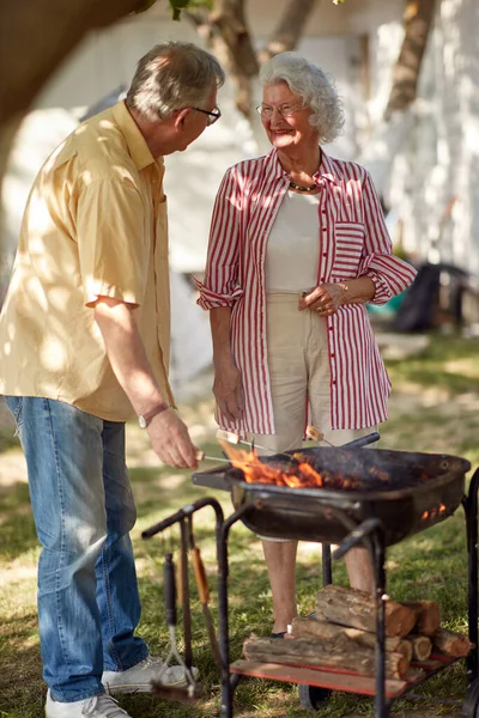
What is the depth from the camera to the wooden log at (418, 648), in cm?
352.3
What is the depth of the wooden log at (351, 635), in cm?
358.0
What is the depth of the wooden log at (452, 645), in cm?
359.6
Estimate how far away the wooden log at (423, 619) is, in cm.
365.8
